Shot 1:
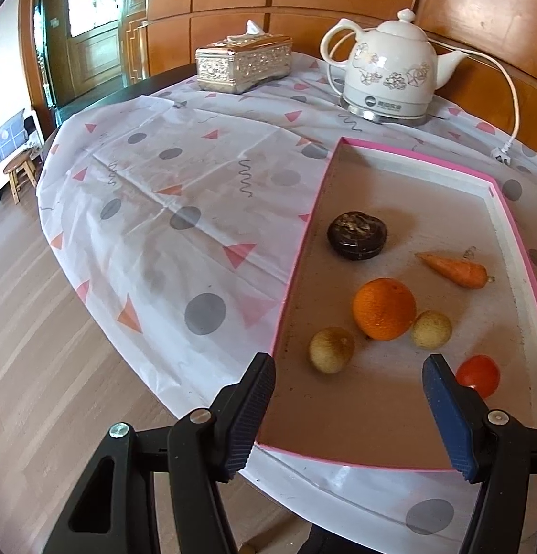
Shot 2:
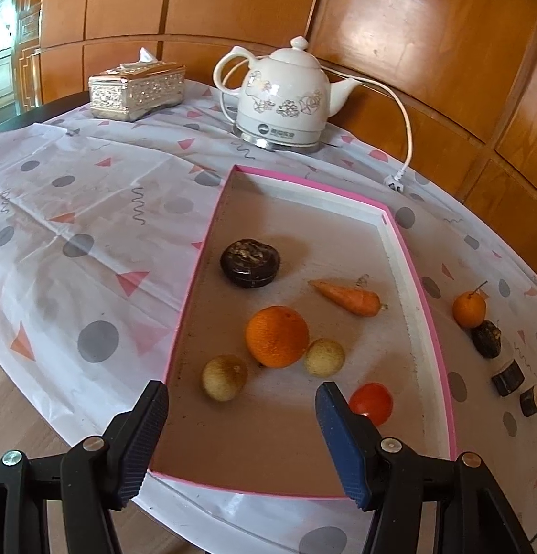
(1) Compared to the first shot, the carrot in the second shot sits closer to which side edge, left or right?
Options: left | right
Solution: left
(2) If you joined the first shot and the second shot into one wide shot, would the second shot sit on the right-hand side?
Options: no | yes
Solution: yes
